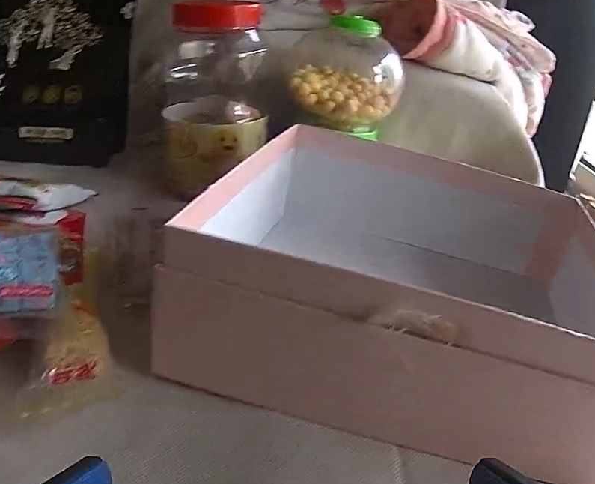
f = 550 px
**Question:** Tell me how far into the scene the pink box near (x=400, y=379) sits, measured from the camera.
**Answer:** Around 19.9 centimetres

**Question:** What's nearer the camera in this picture, the surface at (x=481, y=378) or the surface at (x=120, y=317)?
**Answer:** The surface at (x=481, y=378)

**Question:** What's the camera's distance to the surface at (x=579, y=225)?
**Answer:** Around 32.5 centimetres

**Question:** Range to the surface at (x=65, y=372)?
**Answer:** Around 20.1 centimetres

**Question:** Estimate how far from the lens the surface at (x=115, y=149) is.
**Answer:** Around 46.7 centimetres

**Question:** How far off is the pink box near (x=400, y=379) from the surface at (x=65, y=372)?
**Answer:** Around 12.9 centimetres

